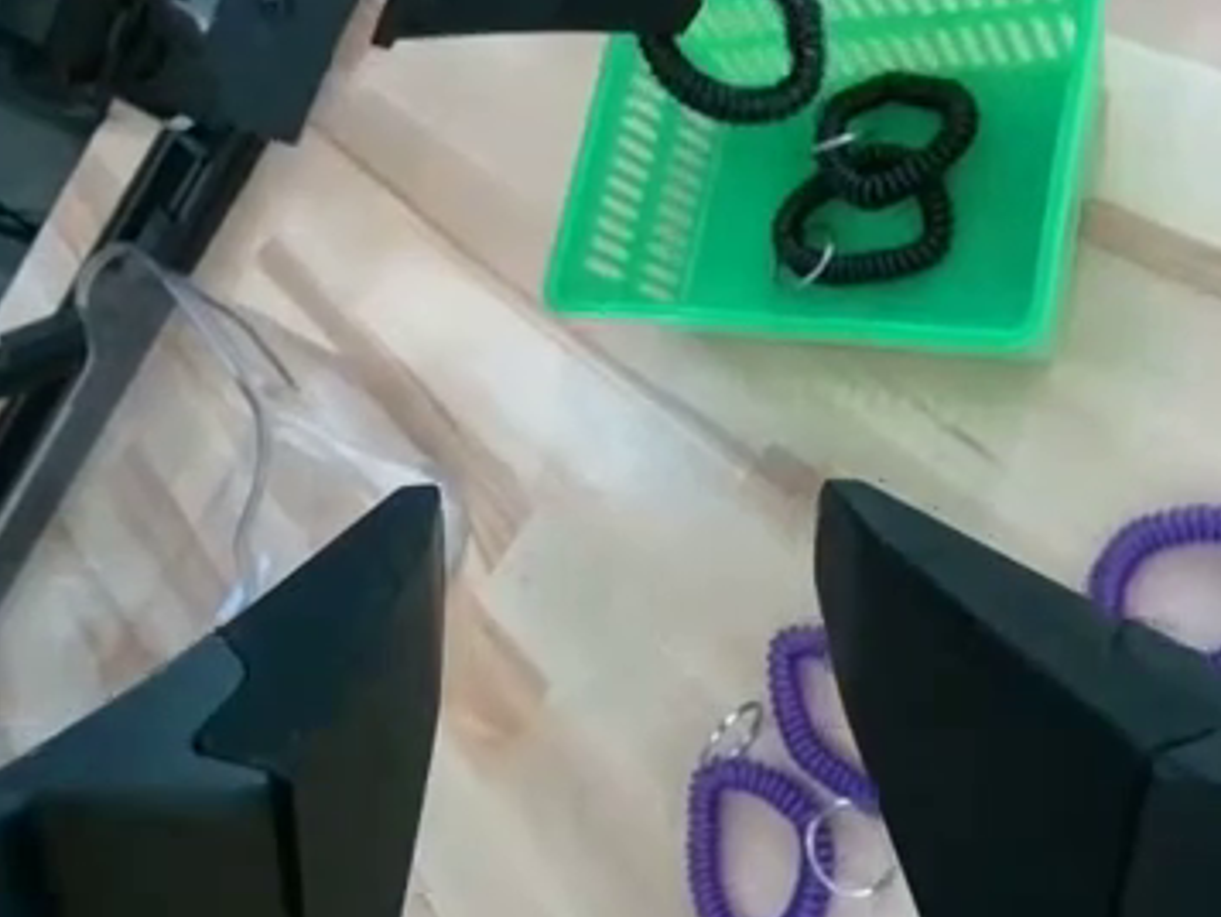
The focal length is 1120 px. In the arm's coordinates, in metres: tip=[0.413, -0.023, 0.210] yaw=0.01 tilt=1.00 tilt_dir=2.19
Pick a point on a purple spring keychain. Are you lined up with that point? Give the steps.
Purple spring keychain: at (1202, 525)
Going straight down, the gripper lands at: (1209, 700)
Error right in the picture ≈ 0.007 m
Error up in the picture ≈ 0.041 m
Picture right, in the arm's axes = (cos(yaw), sin(yaw)) = (cos(0.01), sin(0.01)) = (1.000, 0.010)
Picture up, in the arm's axes = (-sin(yaw), cos(yaw)) = (-0.010, 1.000)
Move = error right * picture right + error up * picture up = 0.007 * (1.000, 0.010) + 0.041 * (-0.010, 1.000) = (0.007, 0.041) m
Target = tip + move = (0.413, -0.023) + (0.007, 0.041) = (0.420, 0.018) m
Length of the move = sqrt(0.007^2 + 0.041^2) = 0.042 m
Lined up (within 0.02 m)? 0.042 >= 0.02, so no
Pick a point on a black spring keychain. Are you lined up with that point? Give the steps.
Black spring keychain: at (873, 172)
Going straight down, the gripper lands at: (1209, 700)
Error right in the picture ≈ -0.054 m
Error up in the picture ≈ 0.157 m
Picture right, in the arm's axes = (cos(yaw), sin(yaw)) = (cos(0.01), sin(0.01)) = (1.000, 0.010)
Picture up, in the arm's axes = (-sin(yaw), cos(yaw)) = (-0.010, 1.000)
Move = error right * picture right + error up * picture up = -0.054 * (1.000, 0.010) + 0.157 * (-0.010, 1.000) = (-0.056, 0.156) m
Target = tip + move = (0.413, -0.023) + (-0.056, 0.156) = (0.357, 0.133) m
Length of the move = sqrt((-0.056)^2 + 0.156^2) = 0.166 m
Lined up (within 0.02 m)? 0.166 >= 0.02, so no
